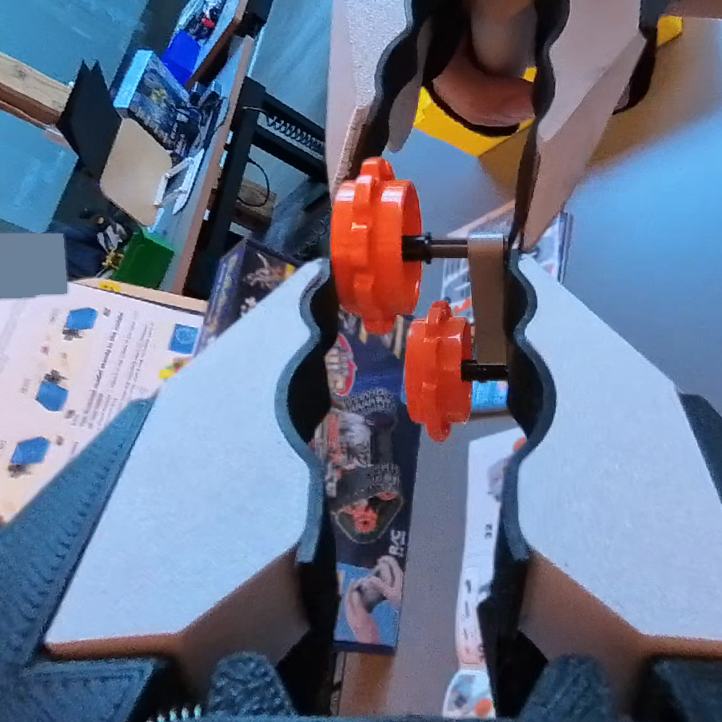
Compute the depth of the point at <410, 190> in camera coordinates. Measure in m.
0.138 meters
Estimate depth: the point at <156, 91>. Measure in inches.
95.4 inches
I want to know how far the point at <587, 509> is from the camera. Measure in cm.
7.5 centimeters
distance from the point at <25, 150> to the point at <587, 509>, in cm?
496.5 centimeters
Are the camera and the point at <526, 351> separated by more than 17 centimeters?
no
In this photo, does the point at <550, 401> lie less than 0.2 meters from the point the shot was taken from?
yes
